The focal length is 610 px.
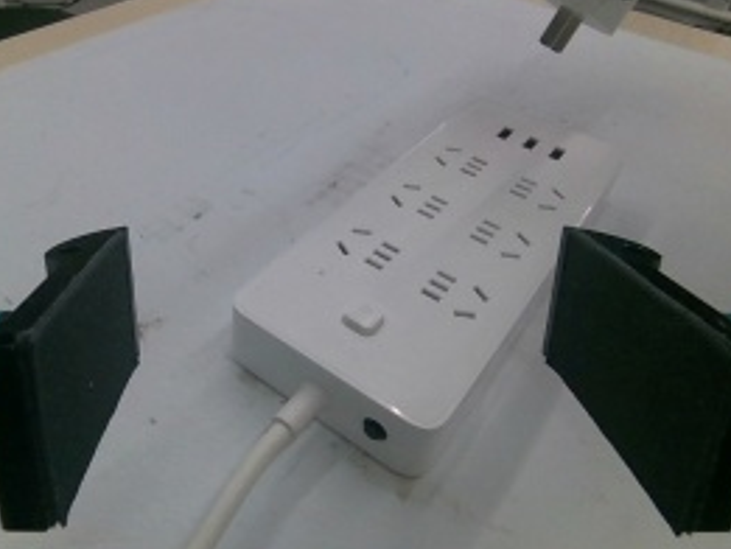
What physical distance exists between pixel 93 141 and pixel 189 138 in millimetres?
55

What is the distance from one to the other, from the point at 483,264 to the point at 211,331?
0.367 ft

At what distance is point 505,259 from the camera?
25.2 cm

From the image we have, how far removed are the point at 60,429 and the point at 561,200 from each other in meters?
0.258

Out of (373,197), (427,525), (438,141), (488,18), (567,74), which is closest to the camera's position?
(427,525)

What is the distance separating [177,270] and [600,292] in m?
0.205

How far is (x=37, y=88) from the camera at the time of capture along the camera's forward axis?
1.213ft

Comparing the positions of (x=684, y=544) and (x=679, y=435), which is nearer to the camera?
(x=679, y=435)

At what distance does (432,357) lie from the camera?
209 millimetres

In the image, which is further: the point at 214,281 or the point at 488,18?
the point at 488,18

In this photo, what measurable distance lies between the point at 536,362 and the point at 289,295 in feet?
0.342

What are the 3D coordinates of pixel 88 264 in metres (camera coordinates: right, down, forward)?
(-0.041, -0.001, 0.084)

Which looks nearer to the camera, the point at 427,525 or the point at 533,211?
the point at 427,525

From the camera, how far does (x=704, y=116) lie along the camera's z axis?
457mm

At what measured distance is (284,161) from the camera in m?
0.342

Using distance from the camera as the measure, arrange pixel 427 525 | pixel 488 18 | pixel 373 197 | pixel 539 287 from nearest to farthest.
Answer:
1. pixel 427 525
2. pixel 539 287
3. pixel 373 197
4. pixel 488 18

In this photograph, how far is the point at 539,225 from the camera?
273 mm

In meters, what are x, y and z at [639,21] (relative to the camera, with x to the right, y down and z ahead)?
(0.256, -0.239, 0.600)

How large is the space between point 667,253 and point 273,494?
23.7 centimetres

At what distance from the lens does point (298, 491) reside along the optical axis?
0.198 m

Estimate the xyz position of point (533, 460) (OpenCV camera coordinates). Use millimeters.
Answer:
(57, 64, 219)

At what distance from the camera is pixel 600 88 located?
1.548 ft

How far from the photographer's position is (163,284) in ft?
0.842
